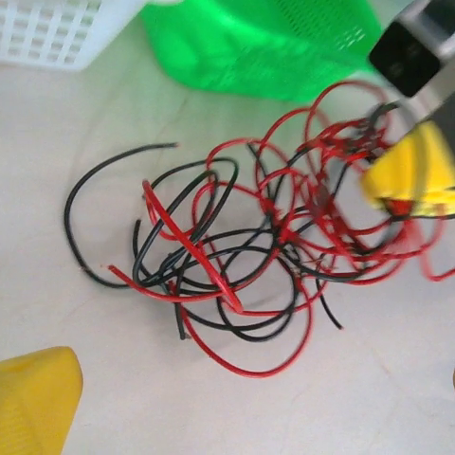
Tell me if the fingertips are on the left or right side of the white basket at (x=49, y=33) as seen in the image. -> right
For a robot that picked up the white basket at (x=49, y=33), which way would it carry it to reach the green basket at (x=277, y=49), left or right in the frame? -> right
